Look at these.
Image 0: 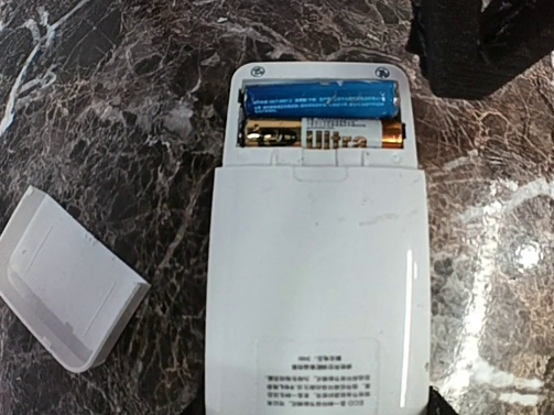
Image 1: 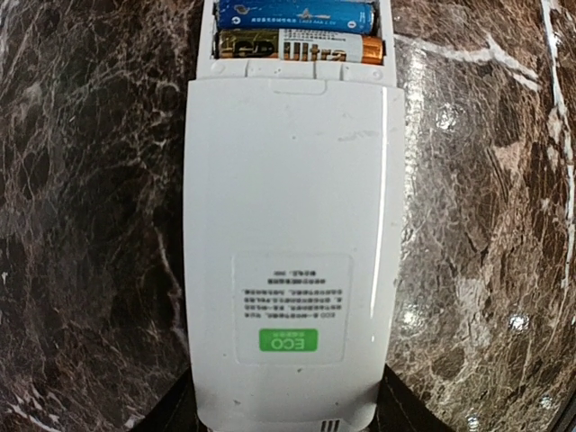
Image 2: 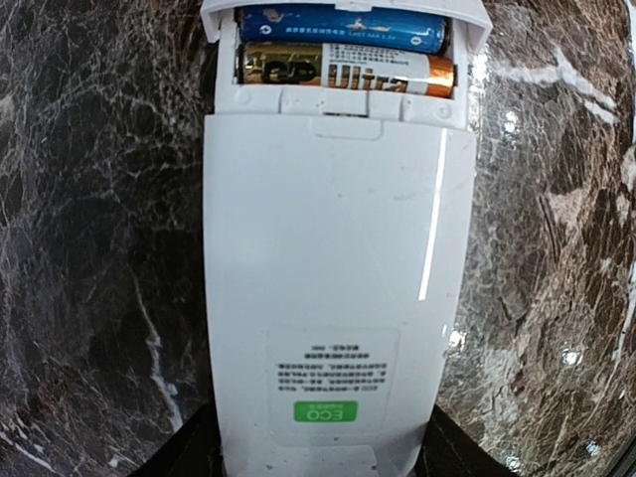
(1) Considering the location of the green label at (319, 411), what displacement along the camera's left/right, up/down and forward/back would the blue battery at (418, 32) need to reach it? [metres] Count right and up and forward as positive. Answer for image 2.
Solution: [-0.019, -0.080, +0.017]
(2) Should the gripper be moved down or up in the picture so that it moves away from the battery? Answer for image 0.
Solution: down
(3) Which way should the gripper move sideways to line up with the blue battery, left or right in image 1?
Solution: right
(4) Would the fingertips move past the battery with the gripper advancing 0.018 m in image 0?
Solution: No.
